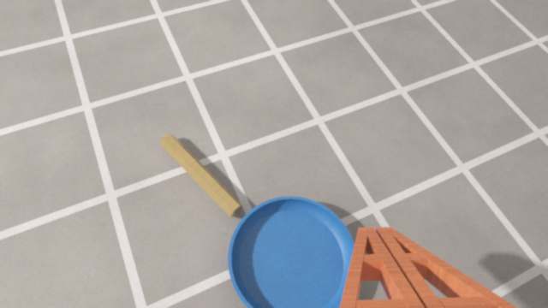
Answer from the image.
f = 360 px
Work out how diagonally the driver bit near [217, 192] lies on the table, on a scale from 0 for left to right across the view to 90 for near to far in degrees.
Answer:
45
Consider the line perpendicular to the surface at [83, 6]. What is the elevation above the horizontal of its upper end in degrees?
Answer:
90
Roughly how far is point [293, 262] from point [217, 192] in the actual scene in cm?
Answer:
4.6
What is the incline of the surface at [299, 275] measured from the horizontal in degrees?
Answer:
0
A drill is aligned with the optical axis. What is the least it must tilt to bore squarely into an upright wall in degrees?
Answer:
60
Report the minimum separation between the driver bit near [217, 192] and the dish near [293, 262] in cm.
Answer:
0.5
